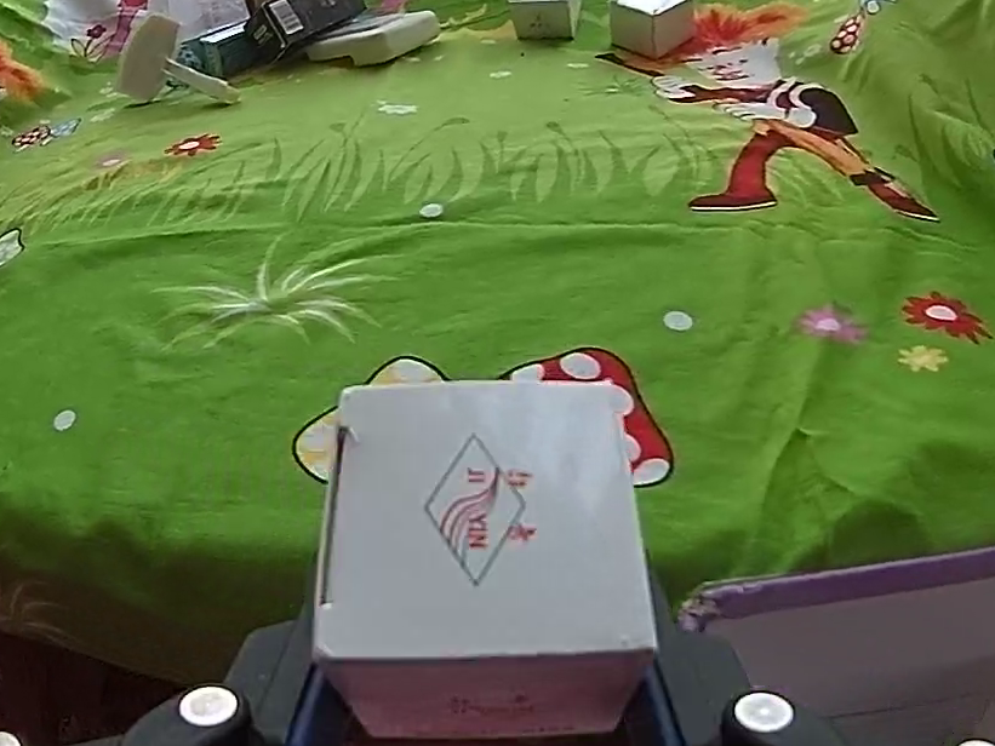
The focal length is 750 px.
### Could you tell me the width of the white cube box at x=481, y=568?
Roughly 4.1 centimetres.

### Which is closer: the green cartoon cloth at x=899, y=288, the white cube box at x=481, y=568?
Closer: the white cube box

